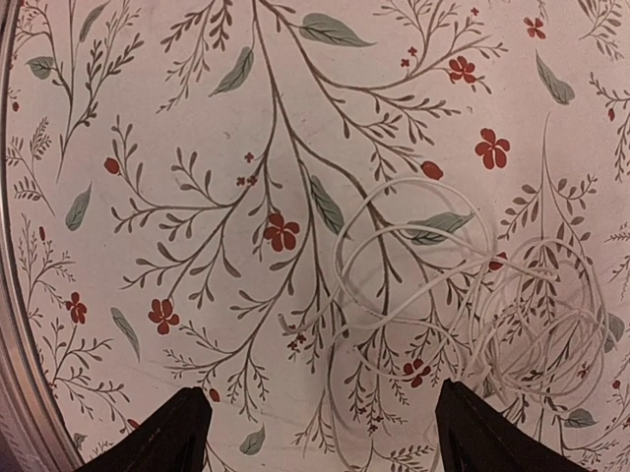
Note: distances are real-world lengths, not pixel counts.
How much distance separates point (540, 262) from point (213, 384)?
0.168 m

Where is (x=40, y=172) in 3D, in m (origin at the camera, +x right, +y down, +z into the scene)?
(-0.159, -0.035, 0.147)

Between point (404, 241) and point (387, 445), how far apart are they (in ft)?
0.355

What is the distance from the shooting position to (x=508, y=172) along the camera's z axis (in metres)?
0.125

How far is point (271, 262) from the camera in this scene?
140mm

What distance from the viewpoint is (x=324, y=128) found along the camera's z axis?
0.130 metres

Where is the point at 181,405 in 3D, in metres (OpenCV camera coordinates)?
(-0.037, 0.047, 0.079)

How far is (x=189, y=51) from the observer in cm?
13.1

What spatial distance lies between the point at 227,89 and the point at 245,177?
0.039 m

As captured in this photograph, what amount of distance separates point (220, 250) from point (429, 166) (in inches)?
3.73

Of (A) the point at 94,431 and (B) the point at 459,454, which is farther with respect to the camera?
(A) the point at 94,431

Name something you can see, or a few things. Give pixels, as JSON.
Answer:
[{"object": "loosely coiled white cable", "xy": [336, 257]}]

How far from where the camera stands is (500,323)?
0.439ft

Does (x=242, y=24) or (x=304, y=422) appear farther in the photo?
(x=304, y=422)

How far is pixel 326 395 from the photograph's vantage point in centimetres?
14.6

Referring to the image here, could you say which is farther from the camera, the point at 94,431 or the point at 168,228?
the point at 94,431

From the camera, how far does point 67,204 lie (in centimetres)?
14.7

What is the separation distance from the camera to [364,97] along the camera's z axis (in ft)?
0.417
